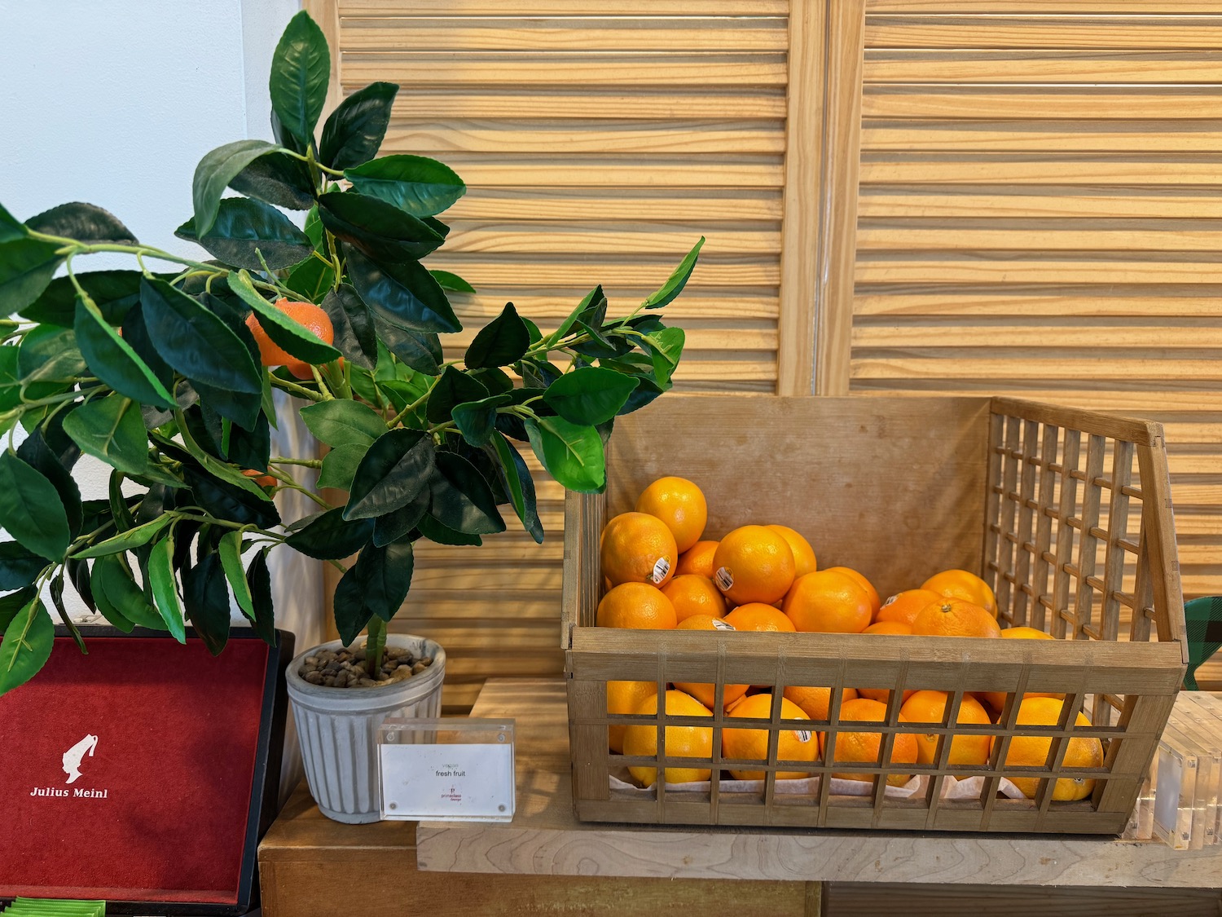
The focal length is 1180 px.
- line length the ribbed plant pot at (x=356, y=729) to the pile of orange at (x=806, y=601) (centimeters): 41.8
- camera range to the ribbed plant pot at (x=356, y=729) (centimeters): 101.9
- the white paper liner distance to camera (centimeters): 94.9
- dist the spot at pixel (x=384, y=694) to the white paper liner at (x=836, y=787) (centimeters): 38.7
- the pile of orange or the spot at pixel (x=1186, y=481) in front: pile of orange
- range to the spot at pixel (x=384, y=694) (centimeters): 101.5
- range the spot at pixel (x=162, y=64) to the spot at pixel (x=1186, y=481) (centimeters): 114.8
